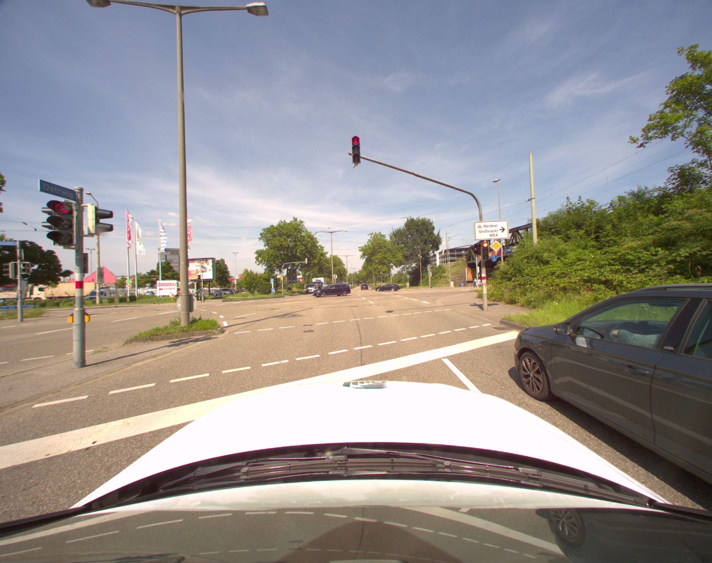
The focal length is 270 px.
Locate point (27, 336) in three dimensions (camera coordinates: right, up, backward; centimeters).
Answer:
(-1217, -203, -973)

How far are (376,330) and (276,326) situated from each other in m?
3.64

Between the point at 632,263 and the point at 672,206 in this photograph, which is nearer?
the point at 632,263

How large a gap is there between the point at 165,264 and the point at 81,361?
2511 inches

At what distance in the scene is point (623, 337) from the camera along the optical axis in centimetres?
229

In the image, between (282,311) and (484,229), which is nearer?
(484,229)

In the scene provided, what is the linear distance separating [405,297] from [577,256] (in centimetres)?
1362

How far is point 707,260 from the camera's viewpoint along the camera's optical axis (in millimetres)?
7749

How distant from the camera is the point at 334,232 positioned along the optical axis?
44404 mm

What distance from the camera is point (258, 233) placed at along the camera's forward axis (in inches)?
1807

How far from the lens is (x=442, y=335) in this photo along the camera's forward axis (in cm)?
724

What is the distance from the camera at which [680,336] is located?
2.08 metres

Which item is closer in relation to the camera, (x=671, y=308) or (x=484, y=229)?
(x=671, y=308)

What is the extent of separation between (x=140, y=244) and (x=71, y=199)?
4474cm

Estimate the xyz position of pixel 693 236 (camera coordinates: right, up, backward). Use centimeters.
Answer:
(1087, 141, -872)

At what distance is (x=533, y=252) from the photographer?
16.1 m

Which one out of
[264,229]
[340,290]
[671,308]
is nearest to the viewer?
[671,308]

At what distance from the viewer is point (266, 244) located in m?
45.7

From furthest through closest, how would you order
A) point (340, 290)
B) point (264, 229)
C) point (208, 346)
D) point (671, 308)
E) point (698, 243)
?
point (264, 229) > point (340, 290) > point (698, 243) > point (208, 346) > point (671, 308)

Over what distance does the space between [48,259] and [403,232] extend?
6110cm

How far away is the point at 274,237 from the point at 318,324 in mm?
41304

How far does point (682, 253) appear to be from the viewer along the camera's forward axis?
7798mm

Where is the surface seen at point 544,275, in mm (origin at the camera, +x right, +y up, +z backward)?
(9041, 208, -13134)
